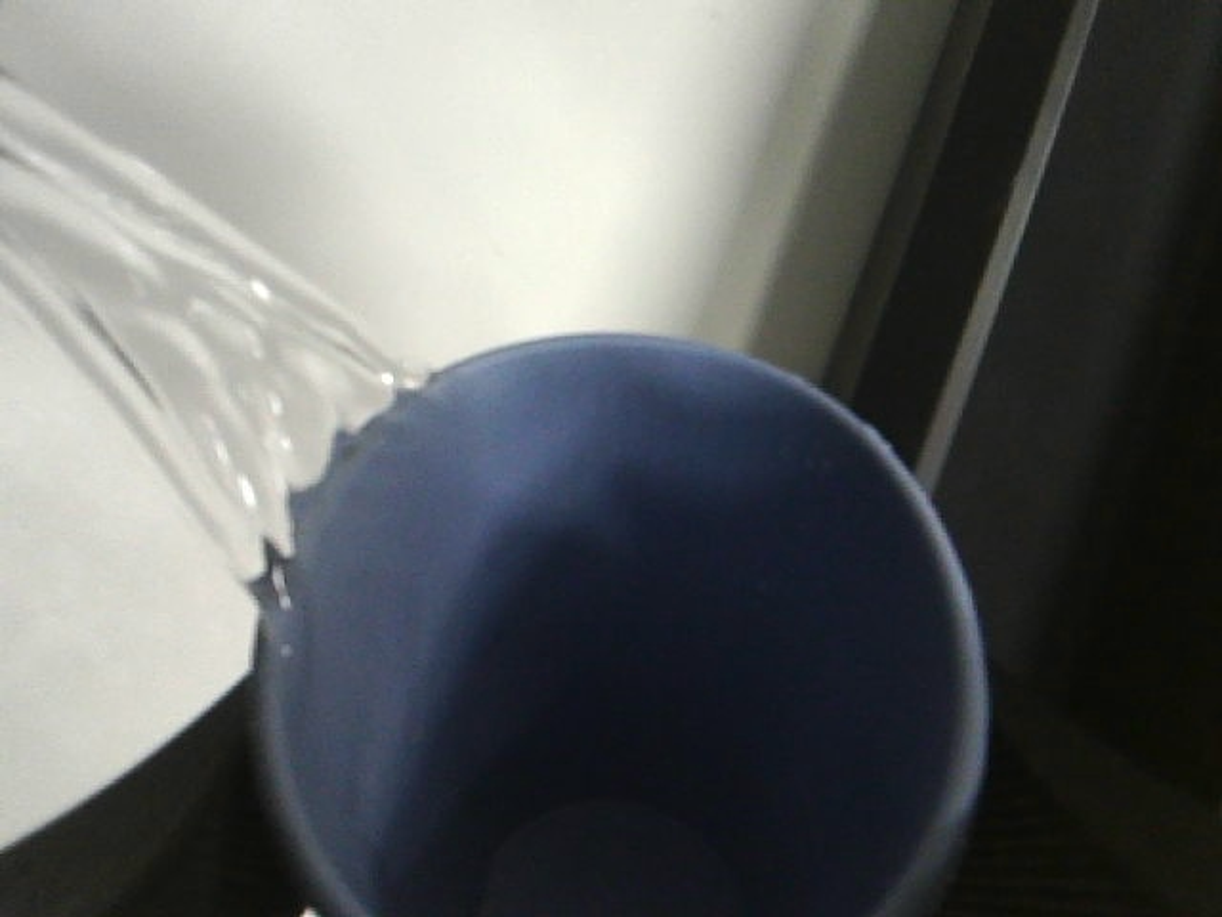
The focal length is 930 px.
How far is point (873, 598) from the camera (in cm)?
11.7
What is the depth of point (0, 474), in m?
0.29
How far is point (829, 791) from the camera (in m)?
0.12
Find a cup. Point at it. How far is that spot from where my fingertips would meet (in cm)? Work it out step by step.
Where the fingertips would meet: at (623, 692), depth ≈ 11.7 cm
Cup: at (621, 640), depth ≈ 14.3 cm
Forward = object depth − fingertip depth = 14.3 − 11.7 = 2.6 cm
Right of the fingertips ≈ 0.0 cm
Down from the fingertips ≈ -0.1 cm
Straight-line distance = √(forward² + right² + down²) = √(2.6² + 0.0² + (-0.1)²) = 2.6 cm
